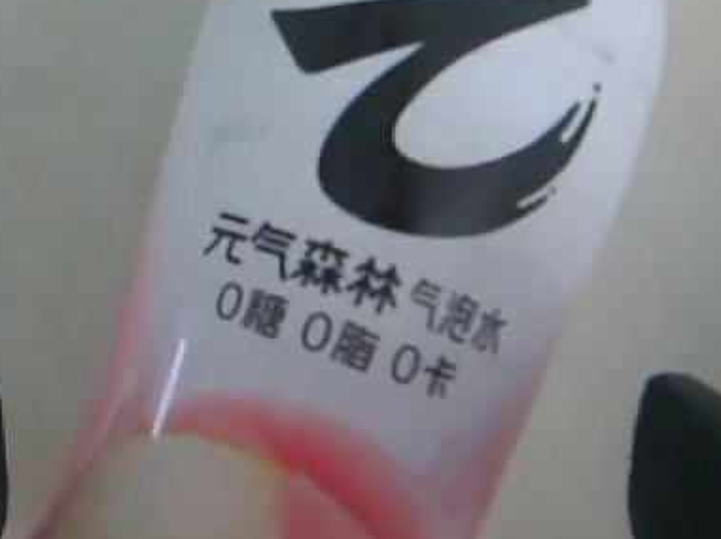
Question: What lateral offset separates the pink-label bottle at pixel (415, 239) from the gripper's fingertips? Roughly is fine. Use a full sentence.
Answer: Lining my fingers up with the pink-label bottle at pixel (415, 239) takes a sideways move of 1 centimetre to the right.

